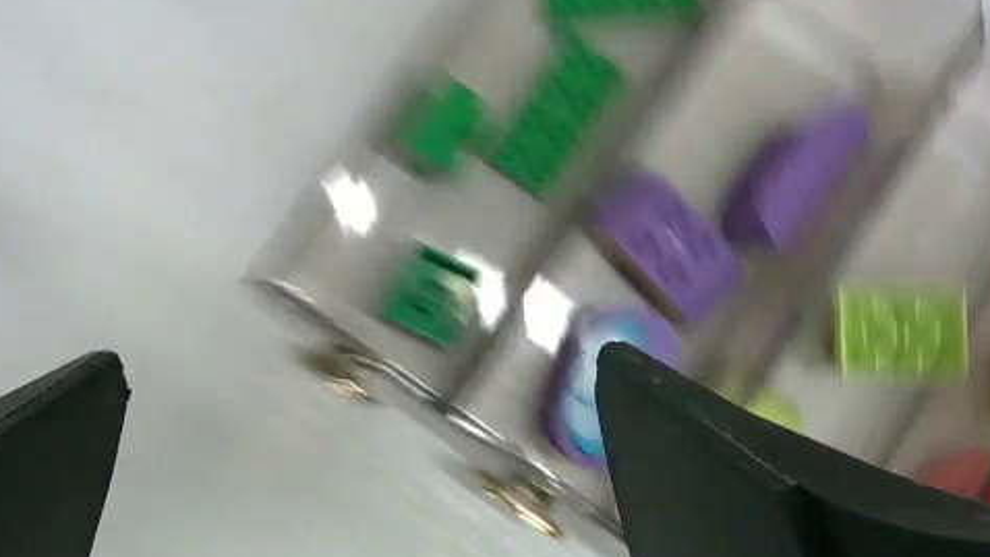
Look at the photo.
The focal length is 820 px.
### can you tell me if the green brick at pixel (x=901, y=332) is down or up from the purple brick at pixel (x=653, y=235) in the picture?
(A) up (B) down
B

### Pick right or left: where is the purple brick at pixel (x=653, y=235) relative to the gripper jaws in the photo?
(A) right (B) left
A

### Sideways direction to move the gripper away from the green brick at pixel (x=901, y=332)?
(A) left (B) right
A

